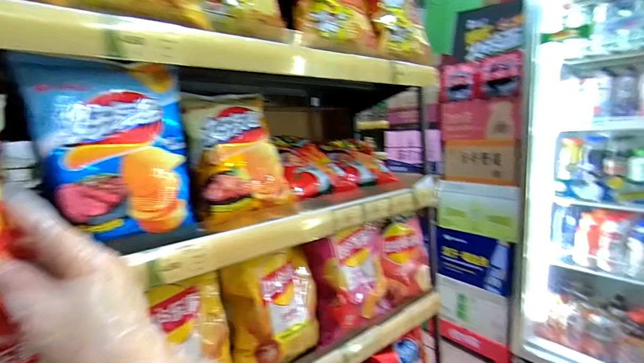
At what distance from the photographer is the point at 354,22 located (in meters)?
0.500

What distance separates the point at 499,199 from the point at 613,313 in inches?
24.01

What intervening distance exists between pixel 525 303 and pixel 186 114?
1.495 metres

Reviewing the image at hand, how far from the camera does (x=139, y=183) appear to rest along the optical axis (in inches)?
13.21

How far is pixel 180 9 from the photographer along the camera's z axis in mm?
344

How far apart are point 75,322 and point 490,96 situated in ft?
4.702

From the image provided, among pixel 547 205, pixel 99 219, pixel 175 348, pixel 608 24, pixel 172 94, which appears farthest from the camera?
pixel 547 205

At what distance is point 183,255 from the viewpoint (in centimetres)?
35.7

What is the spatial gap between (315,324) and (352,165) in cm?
28.6

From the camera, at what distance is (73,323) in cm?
19.9

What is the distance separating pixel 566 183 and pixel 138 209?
4.210 ft

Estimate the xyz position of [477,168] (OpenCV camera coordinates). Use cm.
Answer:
(64.3, -5.4, 139.9)

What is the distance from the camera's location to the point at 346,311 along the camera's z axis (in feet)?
1.721

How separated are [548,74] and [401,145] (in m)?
0.670

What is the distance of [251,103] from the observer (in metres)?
0.479

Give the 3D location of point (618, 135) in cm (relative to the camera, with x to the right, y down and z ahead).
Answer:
(98.0, -15.2, 111.6)

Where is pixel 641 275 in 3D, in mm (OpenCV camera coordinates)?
(1177, 345, 1245)

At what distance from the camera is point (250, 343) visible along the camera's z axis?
1.472 ft

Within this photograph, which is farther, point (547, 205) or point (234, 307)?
point (547, 205)

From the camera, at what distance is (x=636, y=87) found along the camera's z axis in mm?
1044

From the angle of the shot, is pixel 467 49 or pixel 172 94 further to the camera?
pixel 467 49

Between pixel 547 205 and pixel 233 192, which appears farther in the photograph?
pixel 547 205

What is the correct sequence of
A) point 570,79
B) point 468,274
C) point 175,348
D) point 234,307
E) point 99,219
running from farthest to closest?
point 468,274 → point 570,79 → point 234,307 → point 99,219 → point 175,348
